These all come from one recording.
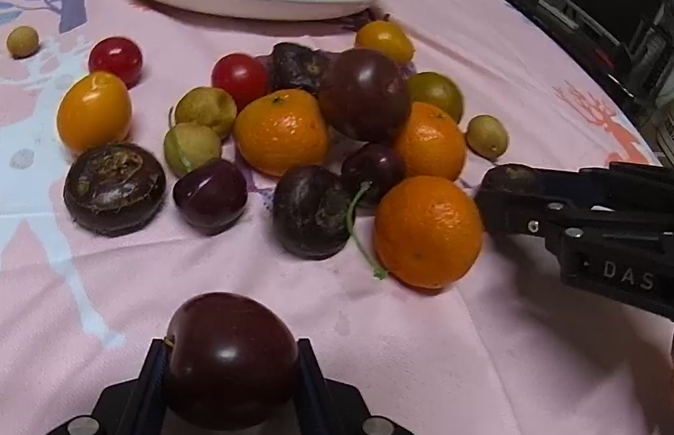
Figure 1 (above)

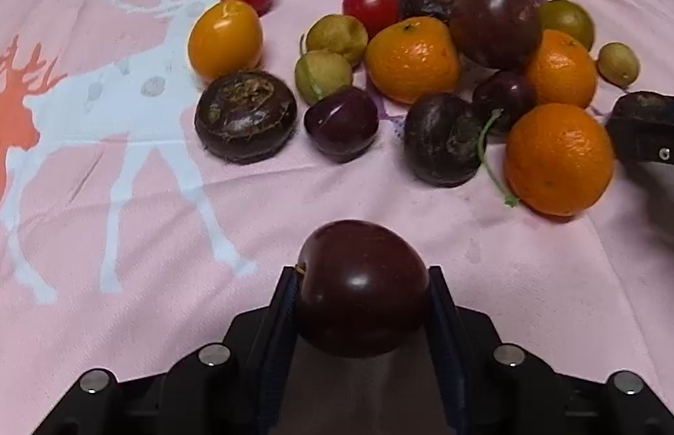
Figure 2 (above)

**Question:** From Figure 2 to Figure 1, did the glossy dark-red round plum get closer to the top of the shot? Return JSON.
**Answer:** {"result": "no"}

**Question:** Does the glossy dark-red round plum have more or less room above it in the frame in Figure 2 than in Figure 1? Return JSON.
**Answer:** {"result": "less"}

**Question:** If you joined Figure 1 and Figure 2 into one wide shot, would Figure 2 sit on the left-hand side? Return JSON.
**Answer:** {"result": "yes"}

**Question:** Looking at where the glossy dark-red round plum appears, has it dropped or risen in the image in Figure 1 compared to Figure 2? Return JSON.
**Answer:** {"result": "dropped"}

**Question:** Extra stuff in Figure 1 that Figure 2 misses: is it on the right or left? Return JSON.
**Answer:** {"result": "right"}

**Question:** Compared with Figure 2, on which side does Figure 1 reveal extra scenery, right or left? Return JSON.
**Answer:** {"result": "right"}

